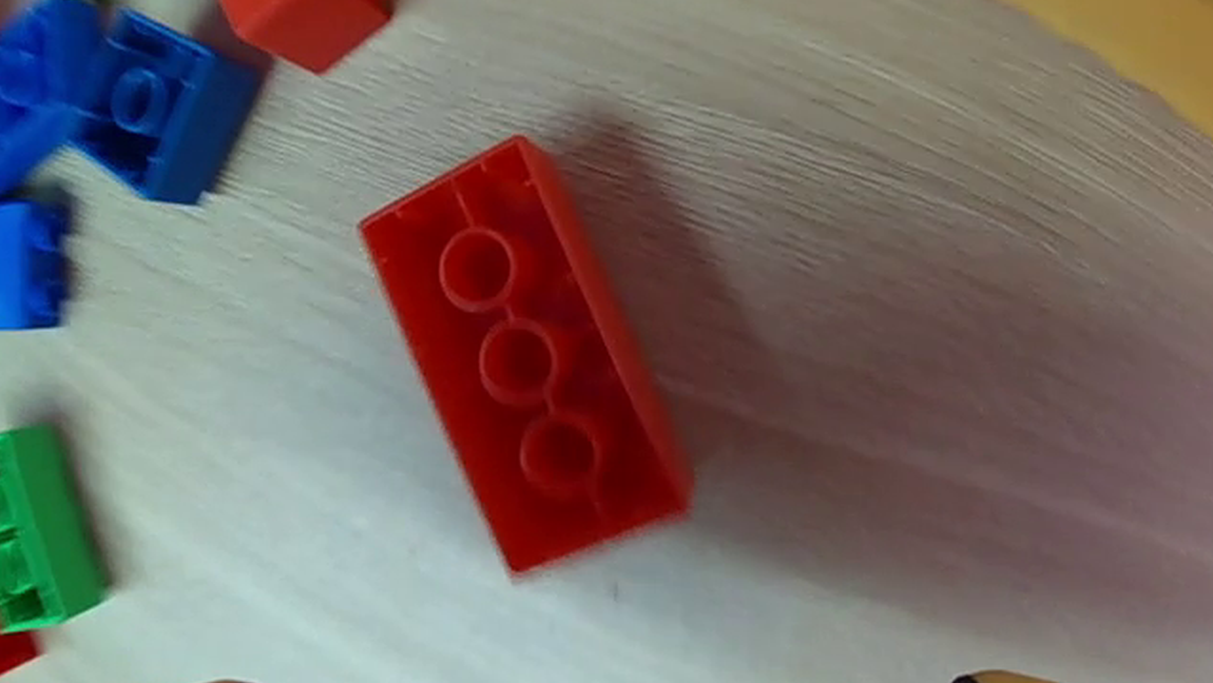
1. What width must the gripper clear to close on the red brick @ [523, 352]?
approx. 0.033m
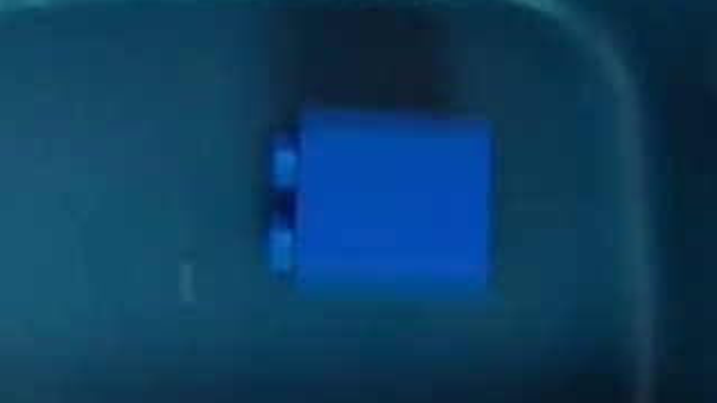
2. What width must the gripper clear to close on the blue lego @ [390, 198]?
approx. 0.042m
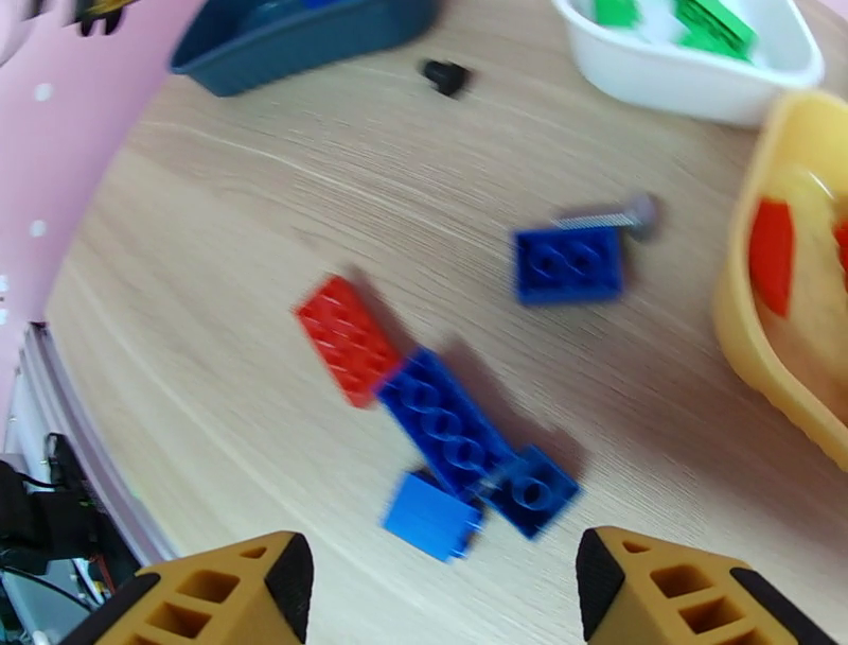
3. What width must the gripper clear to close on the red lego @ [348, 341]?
approx. 0.034m
